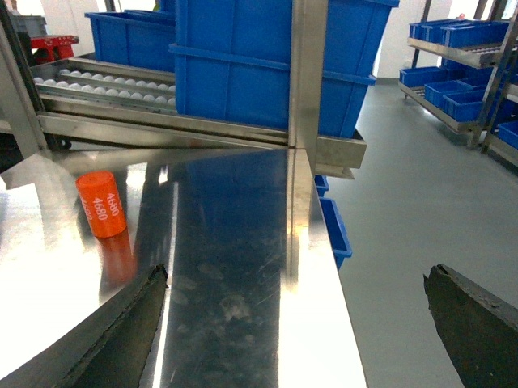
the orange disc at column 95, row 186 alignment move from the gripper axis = left 0.23m and down 0.12m
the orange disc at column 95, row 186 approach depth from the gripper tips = 0.29m
